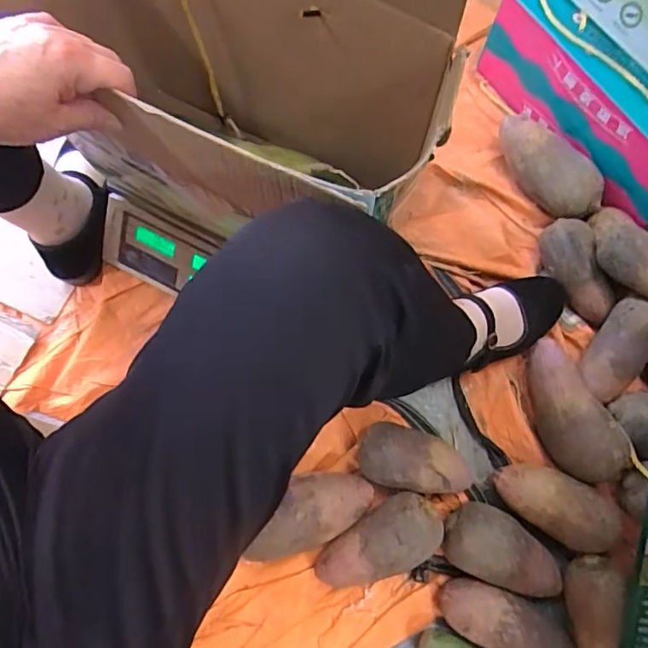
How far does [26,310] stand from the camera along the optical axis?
70.4cm

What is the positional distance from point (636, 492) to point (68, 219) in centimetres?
73.4

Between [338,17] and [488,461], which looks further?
[488,461]

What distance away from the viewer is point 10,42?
315 mm

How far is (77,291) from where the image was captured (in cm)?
70.5

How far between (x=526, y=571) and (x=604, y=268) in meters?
0.362

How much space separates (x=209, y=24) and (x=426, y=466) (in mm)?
510

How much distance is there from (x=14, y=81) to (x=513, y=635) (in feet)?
2.157

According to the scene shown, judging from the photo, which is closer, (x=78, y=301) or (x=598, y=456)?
(x=598, y=456)

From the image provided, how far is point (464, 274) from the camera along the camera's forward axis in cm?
69.4

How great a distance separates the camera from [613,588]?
538 mm

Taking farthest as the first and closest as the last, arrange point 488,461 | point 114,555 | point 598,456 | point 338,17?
point 488,461 → point 598,456 → point 338,17 → point 114,555

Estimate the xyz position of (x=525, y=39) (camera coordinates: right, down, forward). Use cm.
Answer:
(26.0, -36.6, 67.0)

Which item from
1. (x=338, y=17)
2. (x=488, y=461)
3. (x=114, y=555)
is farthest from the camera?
(x=488, y=461)

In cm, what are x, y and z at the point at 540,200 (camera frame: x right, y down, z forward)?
(29.2, -16.6, 69.8)

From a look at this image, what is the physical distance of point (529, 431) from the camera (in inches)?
25.24

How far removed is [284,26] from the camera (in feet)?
1.461

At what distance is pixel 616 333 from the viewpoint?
617 millimetres

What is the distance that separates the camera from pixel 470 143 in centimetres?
74.5

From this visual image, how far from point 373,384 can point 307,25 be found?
306 mm

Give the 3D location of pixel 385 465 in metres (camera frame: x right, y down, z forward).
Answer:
(0.069, 0.158, 0.581)

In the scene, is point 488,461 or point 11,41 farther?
point 488,461

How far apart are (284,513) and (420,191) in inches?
18.15
